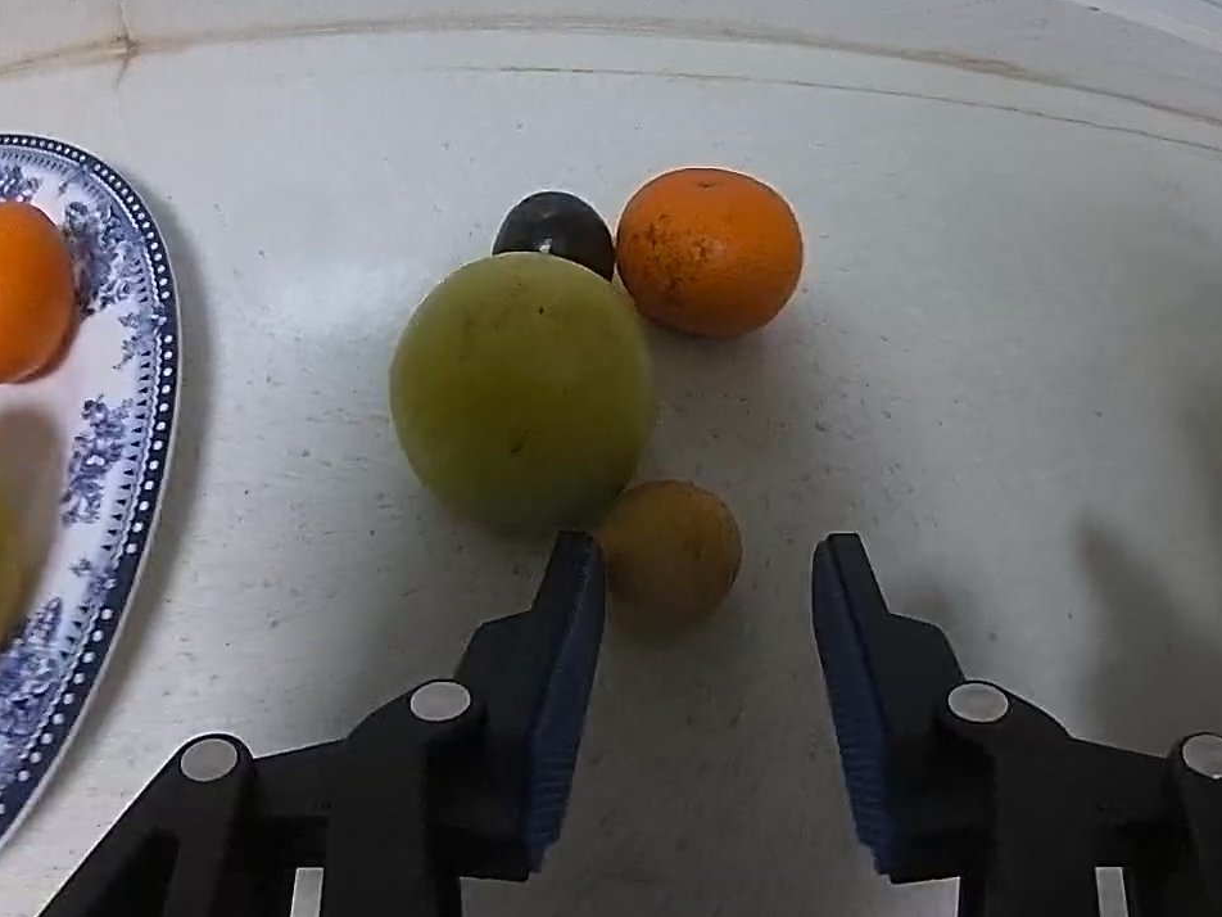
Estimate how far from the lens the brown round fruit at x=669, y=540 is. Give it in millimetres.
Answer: 128 millimetres
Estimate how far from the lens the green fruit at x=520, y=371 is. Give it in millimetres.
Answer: 121 millimetres
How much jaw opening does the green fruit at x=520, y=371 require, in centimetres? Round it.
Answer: 4 centimetres
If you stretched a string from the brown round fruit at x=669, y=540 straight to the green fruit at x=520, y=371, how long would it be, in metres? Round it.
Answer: 0.04 metres
